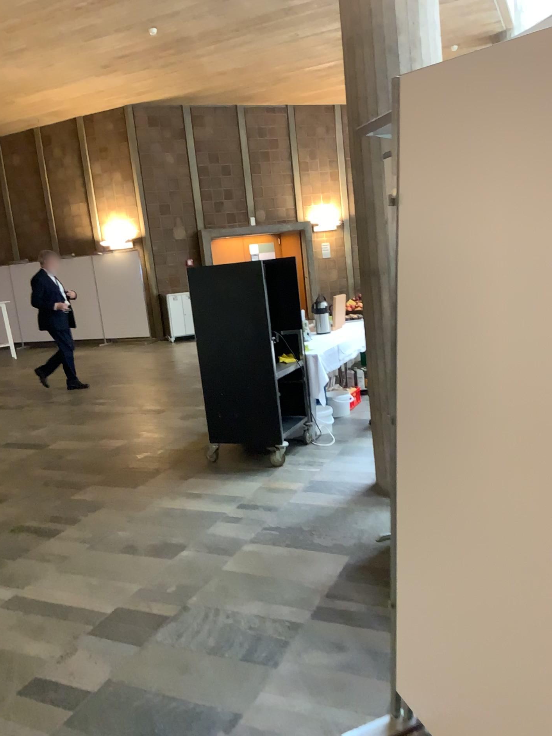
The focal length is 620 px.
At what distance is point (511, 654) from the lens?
141 centimetres

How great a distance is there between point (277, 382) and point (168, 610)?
2.30 m

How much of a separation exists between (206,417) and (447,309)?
357cm

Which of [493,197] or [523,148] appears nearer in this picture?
[523,148]

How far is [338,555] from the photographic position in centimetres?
319

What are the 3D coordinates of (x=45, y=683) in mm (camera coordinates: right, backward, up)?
(-890, -2424, -1222)

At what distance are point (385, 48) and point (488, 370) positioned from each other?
2.50 meters

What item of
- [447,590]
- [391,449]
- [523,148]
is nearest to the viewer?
[523,148]

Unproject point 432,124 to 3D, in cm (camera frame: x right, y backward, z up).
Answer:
(35, -141, 55)

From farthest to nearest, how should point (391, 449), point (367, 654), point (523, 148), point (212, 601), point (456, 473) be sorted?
1. point (391, 449)
2. point (212, 601)
3. point (367, 654)
4. point (456, 473)
5. point (523, 148)

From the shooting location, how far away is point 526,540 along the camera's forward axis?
4.32 feet

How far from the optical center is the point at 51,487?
4.62 meters

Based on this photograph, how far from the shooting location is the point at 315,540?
11.1 ft

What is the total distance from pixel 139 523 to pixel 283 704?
1.89 m

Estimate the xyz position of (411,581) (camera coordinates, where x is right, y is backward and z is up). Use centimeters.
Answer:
(39, -178, -61)

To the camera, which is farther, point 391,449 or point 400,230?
point 391,449

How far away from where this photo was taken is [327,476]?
4.35 metres

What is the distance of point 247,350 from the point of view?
4.51 m

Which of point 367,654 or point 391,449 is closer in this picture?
point 367,654

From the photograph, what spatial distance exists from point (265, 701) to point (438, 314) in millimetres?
1534

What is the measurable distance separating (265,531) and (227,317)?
5.40 ft

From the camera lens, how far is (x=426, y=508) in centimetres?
166

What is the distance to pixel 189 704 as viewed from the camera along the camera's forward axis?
2.22 meters
